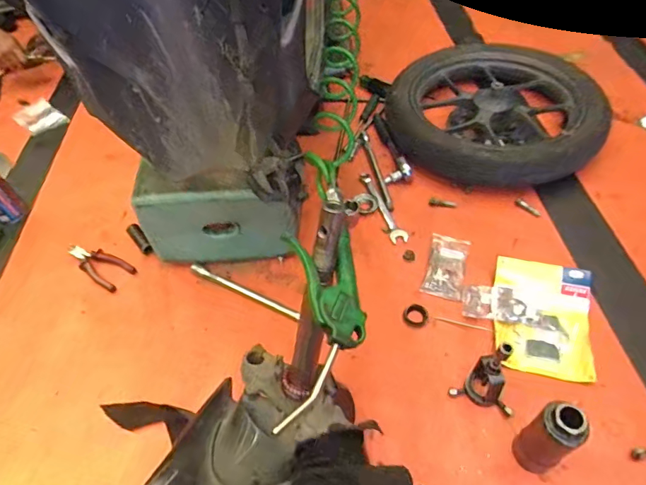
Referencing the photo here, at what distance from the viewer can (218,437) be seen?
550mm

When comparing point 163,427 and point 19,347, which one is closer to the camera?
point 163,427

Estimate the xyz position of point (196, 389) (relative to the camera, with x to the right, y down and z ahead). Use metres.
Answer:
(-0.207, 0.239, 0.708)

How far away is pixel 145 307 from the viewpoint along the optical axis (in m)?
0.812

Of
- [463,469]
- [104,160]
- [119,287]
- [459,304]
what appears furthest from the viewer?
[104,160]

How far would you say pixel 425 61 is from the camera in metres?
1.124

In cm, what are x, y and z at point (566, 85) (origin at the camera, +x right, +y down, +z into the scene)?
(60.7, -39.2, 108.5)

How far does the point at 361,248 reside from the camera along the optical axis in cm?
86.5

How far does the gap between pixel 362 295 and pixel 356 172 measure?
1.090 ft

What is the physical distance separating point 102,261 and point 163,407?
34.8cm

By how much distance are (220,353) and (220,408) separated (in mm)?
168

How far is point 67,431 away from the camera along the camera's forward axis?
26.82 inches

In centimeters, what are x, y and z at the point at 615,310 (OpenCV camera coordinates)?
(55.2, 12.9, 81.9)

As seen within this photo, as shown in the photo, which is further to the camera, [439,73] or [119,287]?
[439,73]

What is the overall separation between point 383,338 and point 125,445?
0.436 metres

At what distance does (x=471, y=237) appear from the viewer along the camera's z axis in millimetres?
875

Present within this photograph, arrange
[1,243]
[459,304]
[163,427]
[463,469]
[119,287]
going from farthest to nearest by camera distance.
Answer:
[1,243]
[119,287]
[459,304]
[163,427]
[463,469]

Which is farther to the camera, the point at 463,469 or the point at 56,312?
the point at 56,312

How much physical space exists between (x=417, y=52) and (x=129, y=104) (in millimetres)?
1011

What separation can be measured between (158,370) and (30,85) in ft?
3.962

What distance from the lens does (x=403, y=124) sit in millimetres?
1017

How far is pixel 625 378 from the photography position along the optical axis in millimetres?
665

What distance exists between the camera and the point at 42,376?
0.735m
